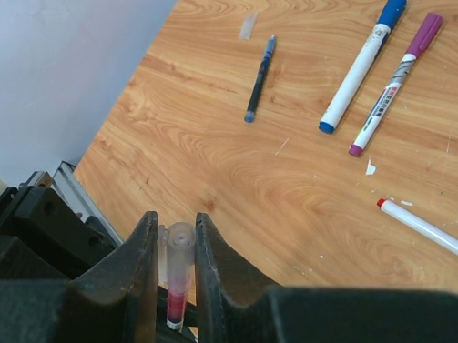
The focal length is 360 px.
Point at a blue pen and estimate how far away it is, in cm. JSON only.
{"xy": [265, 65], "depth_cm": 42.7}
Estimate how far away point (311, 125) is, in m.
0.358
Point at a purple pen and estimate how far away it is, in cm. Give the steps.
Location: (432, 22)
Edge pixels: (353, 155), (437, 14)
Apparent span = √((437 − 353)² + (155 − 14)²) = 164 px
Actual span ≈ 14.0 cm
Distance = focal length × actual span ÷ apparent span = 360 × 14.0 ÷ 164 = 30.7 cm
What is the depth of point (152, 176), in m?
0.509
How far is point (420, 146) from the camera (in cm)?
28.2
